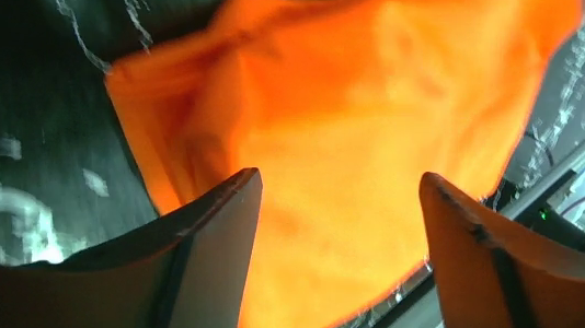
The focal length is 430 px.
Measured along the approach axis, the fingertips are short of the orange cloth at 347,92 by 0.03 m.
